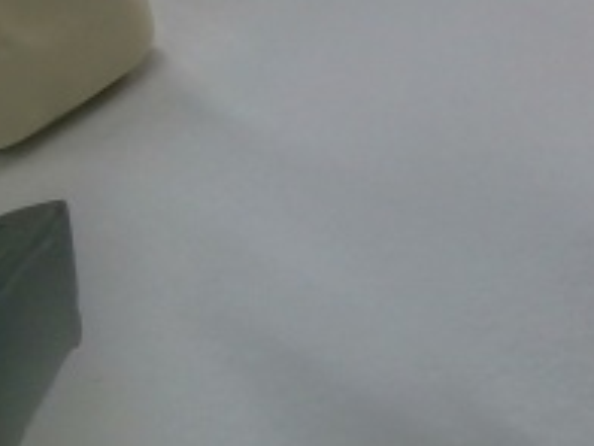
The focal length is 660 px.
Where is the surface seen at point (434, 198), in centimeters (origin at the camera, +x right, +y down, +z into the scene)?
(3.6, -0.7, 17.3)

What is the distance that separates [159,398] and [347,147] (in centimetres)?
8.6

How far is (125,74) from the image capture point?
22.3cm

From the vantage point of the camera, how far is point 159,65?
22.5 cm

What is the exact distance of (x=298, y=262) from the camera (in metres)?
0.17

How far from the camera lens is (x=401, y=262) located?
162 mm

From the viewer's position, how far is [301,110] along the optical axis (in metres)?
0.20

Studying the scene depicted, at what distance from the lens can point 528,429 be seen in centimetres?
13.3

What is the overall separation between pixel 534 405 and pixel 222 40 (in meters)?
0.16

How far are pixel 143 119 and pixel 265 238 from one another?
65 mm

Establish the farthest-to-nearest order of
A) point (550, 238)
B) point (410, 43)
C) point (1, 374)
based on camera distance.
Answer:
point (410, 43) → point (550, 238) → point (1, 374)

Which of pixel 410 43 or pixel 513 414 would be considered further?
pixel 410 43

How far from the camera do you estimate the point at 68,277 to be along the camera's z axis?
0.299 ft

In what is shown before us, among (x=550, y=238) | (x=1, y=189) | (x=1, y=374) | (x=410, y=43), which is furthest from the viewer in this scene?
(x=410, y=43)

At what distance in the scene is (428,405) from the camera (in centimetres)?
13.8

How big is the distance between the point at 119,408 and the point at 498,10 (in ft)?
0.57

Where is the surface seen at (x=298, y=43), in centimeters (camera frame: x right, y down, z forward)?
(0.1, -6.2, 22.3)

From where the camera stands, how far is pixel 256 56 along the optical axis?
0.728 ft

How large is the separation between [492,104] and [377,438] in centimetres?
10.7

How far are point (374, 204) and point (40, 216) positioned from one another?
102 mm

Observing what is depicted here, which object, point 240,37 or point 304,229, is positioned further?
point 240,37

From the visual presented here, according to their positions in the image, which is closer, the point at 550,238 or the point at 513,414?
the point at 513,414

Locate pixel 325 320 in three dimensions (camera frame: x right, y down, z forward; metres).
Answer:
(0.007, 0.022, 0.154)
